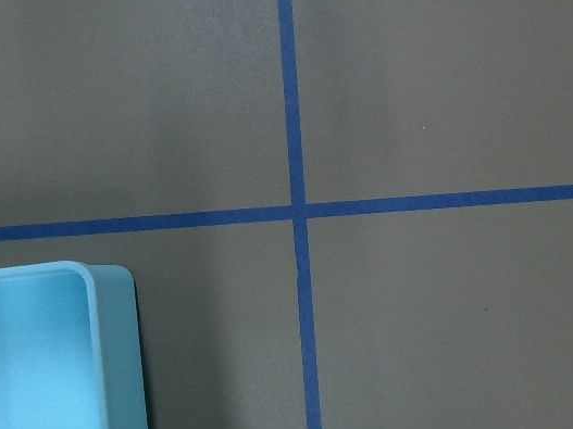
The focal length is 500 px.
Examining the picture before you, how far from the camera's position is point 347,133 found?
367mm

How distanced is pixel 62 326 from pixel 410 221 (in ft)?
0.857

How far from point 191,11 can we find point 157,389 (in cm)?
27.6

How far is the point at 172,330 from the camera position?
360 mm

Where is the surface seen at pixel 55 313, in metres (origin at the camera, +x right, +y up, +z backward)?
(-0.165, -0.071, -0.353)

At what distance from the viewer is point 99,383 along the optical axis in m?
0.256

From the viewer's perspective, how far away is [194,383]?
0.359 meters

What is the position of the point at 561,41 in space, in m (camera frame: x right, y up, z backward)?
(0.201, 0.126, -0.374)

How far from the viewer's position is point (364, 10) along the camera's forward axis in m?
0.369

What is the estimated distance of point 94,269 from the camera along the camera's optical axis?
27.9 centimetres

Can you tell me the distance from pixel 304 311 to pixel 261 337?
0.120 feet

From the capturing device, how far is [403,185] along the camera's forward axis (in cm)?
36.7

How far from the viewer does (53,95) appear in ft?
1.181

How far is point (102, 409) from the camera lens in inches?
10.10

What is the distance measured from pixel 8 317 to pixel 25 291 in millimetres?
22

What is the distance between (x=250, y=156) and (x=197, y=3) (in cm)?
11.9

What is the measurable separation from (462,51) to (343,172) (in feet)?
0.407

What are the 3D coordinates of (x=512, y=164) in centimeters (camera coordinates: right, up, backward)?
(16.4, 3.6, -37.0)
